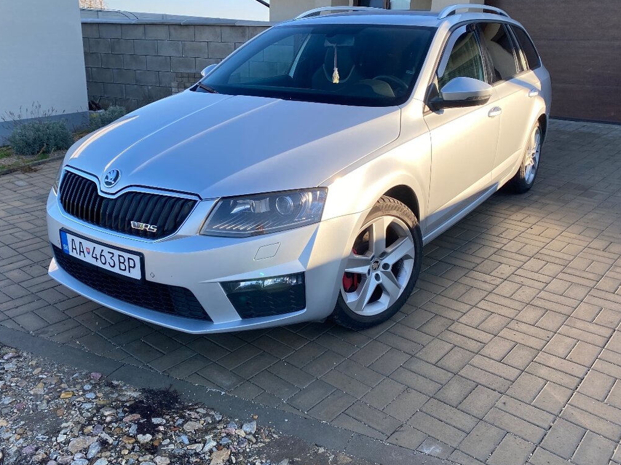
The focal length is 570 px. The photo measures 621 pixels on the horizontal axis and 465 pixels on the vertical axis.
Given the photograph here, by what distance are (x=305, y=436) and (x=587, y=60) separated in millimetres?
9332

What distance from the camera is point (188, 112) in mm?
3597

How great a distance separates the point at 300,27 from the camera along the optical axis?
4.50 m

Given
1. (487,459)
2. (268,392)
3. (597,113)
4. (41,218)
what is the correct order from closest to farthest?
1. (487,459)
2. (268,392)
3. (41,218)
4. (597,113)

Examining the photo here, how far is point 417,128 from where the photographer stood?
11.6 feet

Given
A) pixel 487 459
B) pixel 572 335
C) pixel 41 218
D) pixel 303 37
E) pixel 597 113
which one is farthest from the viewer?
pixel 597 113

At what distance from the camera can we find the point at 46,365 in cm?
311

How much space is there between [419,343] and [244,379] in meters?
1.05

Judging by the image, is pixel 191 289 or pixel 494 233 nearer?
pixel 191 289

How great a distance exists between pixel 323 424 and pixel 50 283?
243 cm

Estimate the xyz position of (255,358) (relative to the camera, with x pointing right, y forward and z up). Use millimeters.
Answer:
(-309, 3203, -707)

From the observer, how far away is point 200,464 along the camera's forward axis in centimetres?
242

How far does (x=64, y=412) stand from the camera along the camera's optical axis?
2.73 m

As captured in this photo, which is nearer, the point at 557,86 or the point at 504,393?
the point at 504,393

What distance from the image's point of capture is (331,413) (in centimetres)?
276

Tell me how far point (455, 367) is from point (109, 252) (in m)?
1.94

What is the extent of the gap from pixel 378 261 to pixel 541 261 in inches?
71.7

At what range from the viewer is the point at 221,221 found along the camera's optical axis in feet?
8.90

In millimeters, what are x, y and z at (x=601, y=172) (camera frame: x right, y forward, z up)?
(3544, 7037, 727)

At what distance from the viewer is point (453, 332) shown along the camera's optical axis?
348 cm

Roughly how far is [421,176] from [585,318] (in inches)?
54.9

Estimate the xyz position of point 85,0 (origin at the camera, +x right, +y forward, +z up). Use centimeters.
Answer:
(-2096, 5314, 2162)

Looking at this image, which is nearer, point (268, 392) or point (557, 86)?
point (268, 392)
